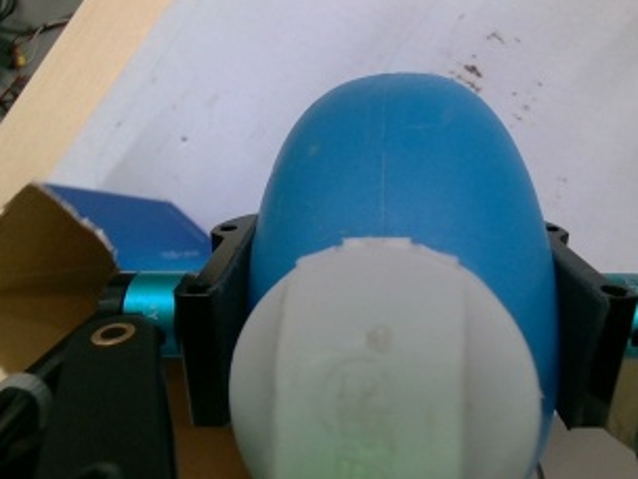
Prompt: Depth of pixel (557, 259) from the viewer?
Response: 0.088 m

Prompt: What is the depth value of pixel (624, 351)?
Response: 0.075 m

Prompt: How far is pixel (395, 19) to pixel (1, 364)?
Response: 0.384 m

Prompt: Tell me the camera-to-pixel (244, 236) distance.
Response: 0.103 m

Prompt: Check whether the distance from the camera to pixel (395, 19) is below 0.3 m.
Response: no

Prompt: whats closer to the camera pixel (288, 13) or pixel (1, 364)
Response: pixel (1, 364)

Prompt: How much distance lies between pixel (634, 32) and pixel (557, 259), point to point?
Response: 0.380 m

